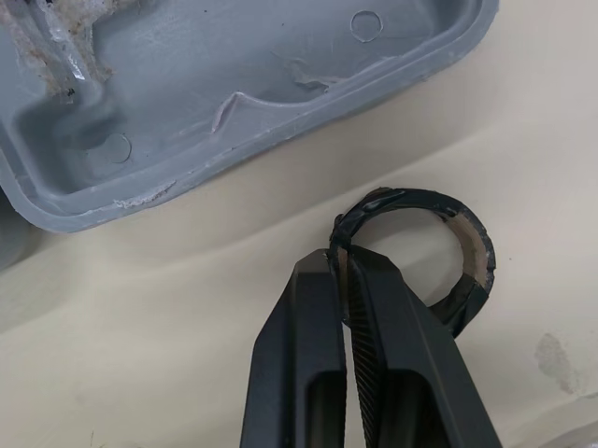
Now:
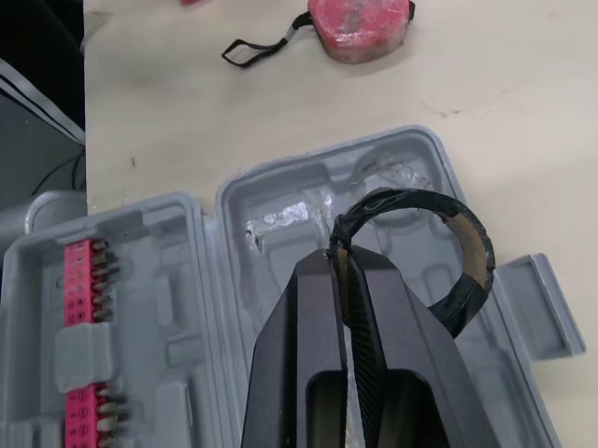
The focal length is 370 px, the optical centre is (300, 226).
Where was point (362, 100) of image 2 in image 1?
out of view
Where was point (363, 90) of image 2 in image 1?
out of view
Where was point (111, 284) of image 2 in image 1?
out of view
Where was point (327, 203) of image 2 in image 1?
out of view
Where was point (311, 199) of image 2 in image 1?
out of view
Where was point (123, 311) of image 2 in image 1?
out of view
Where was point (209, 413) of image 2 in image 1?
out of view
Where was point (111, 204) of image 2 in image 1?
out of view
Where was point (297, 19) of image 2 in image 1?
out of view
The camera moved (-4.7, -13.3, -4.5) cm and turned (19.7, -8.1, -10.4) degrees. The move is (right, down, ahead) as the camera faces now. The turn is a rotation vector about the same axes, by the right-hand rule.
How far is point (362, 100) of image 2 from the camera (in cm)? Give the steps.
Same point in image 1: out of view, so can't triangulate
Estimated depth ≈ 22.3 cm
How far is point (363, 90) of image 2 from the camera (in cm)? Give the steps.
Same point in image 1: out of view, so can't triangulate
Estimated depth ≈ 22.6 cm
